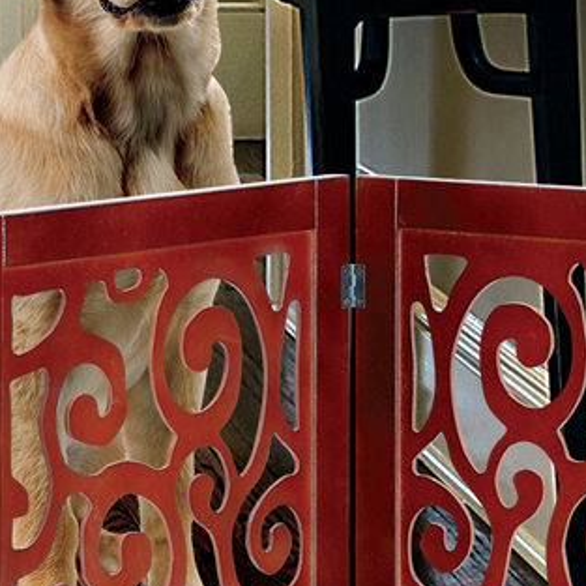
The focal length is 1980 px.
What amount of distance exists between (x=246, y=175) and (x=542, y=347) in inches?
107

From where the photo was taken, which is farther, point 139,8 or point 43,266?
point 139,8

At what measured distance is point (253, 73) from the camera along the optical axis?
17.1 ft

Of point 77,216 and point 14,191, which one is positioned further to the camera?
point 14,191

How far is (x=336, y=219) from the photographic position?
1.90 meters

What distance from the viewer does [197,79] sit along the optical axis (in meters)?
2.18

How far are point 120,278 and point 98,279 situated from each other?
294 mm

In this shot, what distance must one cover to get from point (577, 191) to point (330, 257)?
239 millimetres

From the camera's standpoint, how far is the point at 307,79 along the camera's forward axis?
99.7 inches

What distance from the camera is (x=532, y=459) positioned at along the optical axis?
2762 mm

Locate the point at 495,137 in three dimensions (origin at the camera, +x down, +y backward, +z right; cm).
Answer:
(-23, -292, 29)

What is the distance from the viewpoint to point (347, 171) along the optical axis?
8.16 feet

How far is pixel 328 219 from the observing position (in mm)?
1896

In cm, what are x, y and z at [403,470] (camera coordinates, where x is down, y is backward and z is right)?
(17, -193, 11)

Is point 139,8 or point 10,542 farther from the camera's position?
point 139,8

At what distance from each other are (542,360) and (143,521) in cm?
45

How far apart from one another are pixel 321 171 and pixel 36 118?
51cm

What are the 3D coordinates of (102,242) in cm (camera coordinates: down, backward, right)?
(-4, -174, -17)

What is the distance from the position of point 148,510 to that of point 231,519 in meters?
0.19

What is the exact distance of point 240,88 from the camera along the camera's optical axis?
5196 millimetres

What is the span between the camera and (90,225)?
1.73 metres
